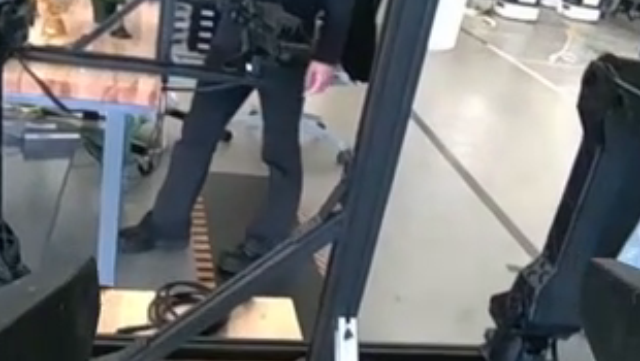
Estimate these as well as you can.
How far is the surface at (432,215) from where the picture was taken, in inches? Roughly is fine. The camera is 129 in from the surface at (432,215).
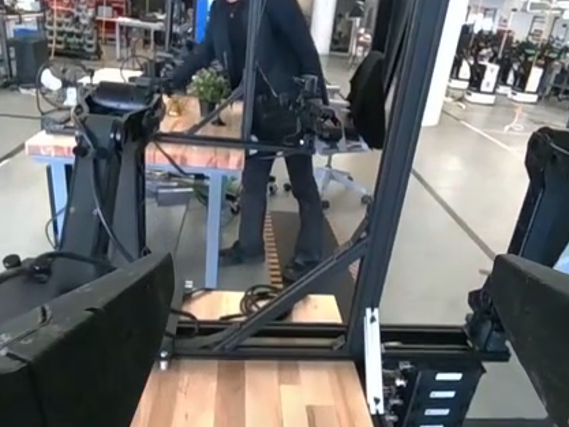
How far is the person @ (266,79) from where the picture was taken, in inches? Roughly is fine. The camera is 71 in from the person @ (266,79).
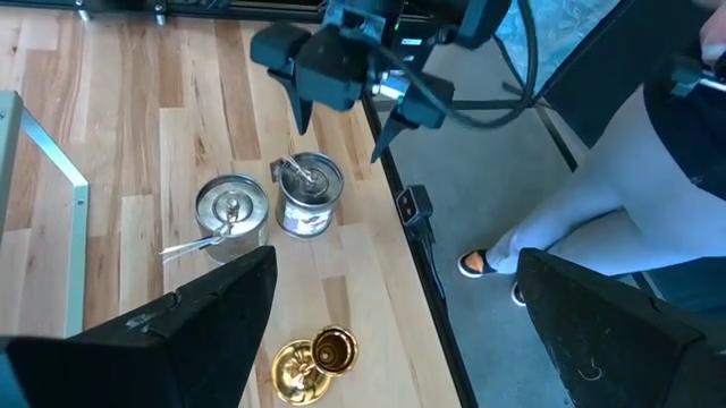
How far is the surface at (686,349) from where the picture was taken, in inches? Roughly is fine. The camera is 2 in from the surface at (686,349).
